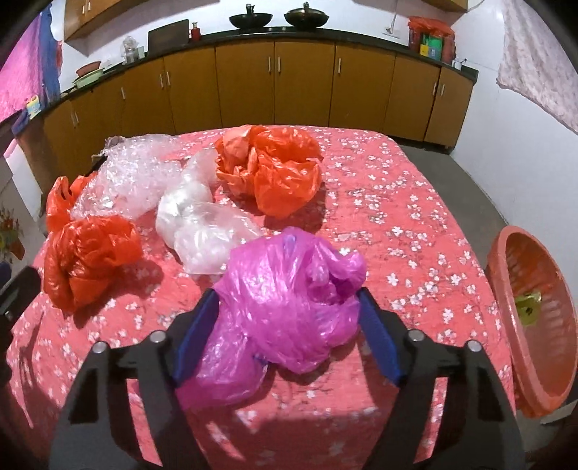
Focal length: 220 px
crumpled pink bag (x, y): (289,300)
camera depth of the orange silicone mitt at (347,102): Can't see any orange silicone mitt
